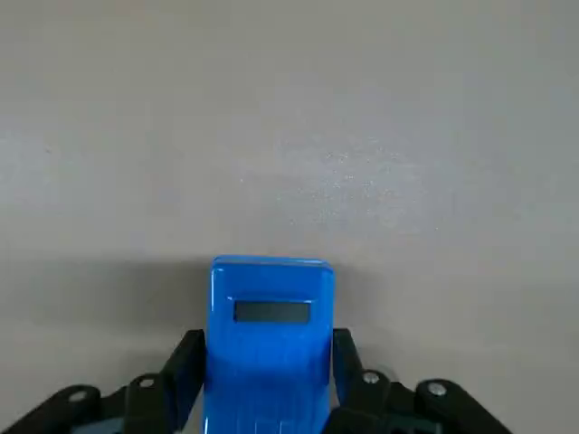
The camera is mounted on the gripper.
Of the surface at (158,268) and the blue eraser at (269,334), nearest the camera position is the blue eraser at (269,334).
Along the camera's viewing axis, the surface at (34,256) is 17.2 cm out.
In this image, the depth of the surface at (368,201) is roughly 17.5 cm.
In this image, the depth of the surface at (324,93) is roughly 17.7 cm.
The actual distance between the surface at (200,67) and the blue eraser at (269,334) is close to 13.4 cm.
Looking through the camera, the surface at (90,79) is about 17.6 cm away.
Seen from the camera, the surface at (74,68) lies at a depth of 17.6 cm.
